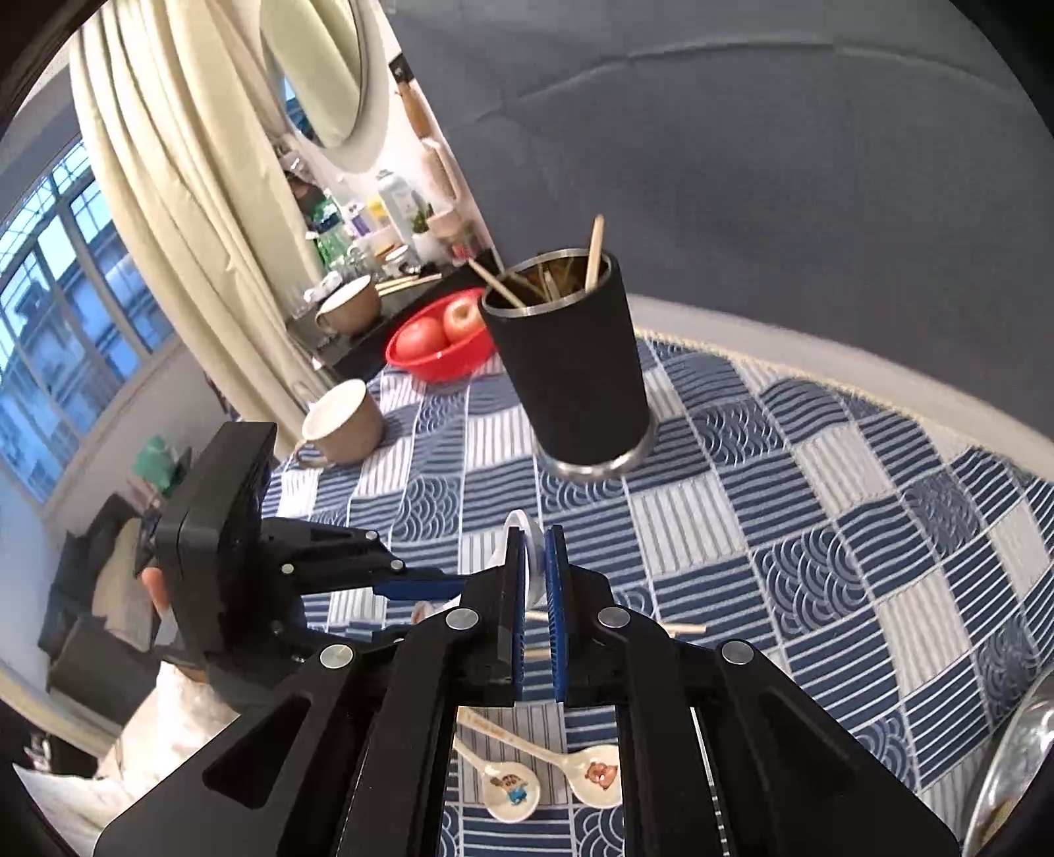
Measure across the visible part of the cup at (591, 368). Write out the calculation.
Real span ≈ 9.7 cm
Edges: (515, 387), (638, 357)
Apparent span = √((638 - 515)² + (387 - 357)²) = 127 px
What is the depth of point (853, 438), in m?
0.266
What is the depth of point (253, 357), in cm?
94.4
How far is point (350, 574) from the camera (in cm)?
19.8
